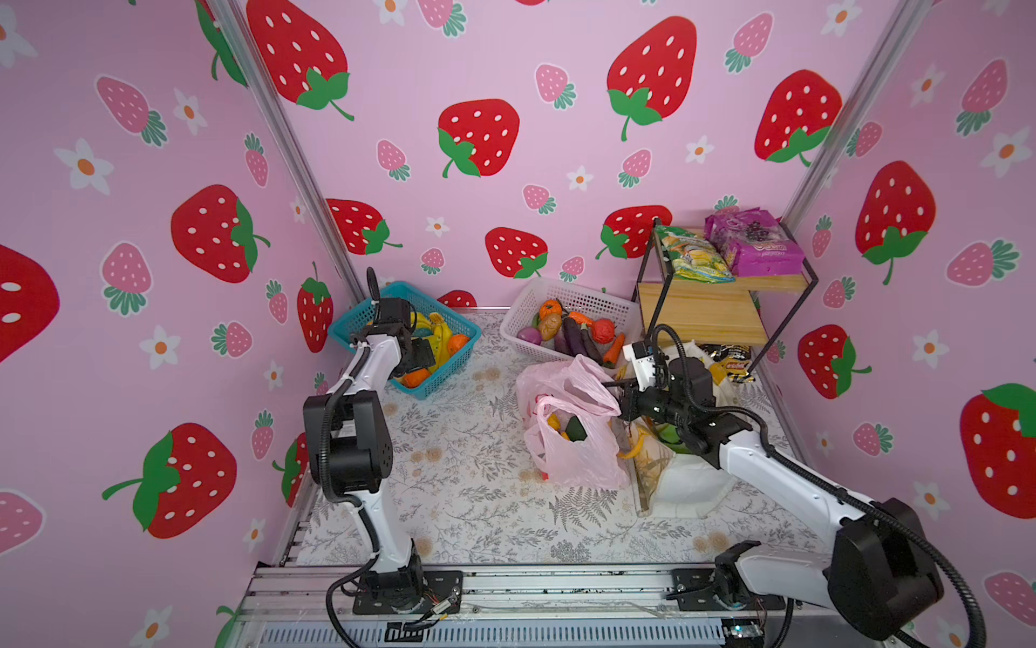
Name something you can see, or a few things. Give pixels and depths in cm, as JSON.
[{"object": "white paper grocery bag", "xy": [691, 486], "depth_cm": 76.2}, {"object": "black yellow chips bag", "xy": [730, 362], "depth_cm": 100.3}, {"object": "purple snack bag", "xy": [754, 242], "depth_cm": 79.6}, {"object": "aluminium base rail", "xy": [286, 607], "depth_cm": 74.7}, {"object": "green yellow snack bag", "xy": [692, 260], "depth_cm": 79.8}, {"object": "brown potato", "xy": [550, 324], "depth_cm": 111.6}]
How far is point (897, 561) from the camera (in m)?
0.44
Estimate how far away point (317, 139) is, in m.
0.88
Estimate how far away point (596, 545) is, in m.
0.81
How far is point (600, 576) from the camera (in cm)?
78.2
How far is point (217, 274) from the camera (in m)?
0.69
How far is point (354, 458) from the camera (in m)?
0.52
